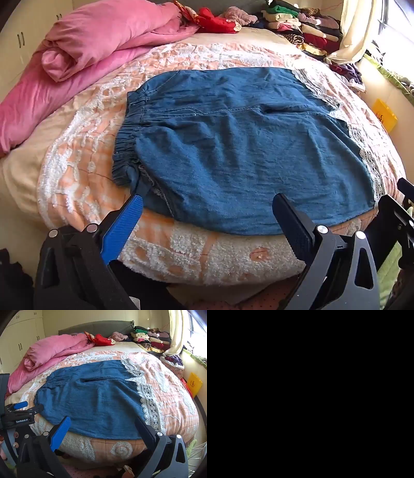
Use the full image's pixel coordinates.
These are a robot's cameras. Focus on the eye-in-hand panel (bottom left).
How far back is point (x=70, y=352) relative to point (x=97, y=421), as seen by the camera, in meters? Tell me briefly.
Depth-wise, point (x=70, y=352) exceeds point (x=97, y=421) by 0.503m.
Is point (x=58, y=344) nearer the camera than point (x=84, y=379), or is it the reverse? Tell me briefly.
In the depth comparison of point (x=58, y=344) and point (x=84, y=379), the closer one is point (x=84, y=379).
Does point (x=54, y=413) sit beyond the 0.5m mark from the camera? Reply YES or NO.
NO
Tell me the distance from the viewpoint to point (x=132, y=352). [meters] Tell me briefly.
The distance from the camera to point (x=132, y=352) is 0.682m.
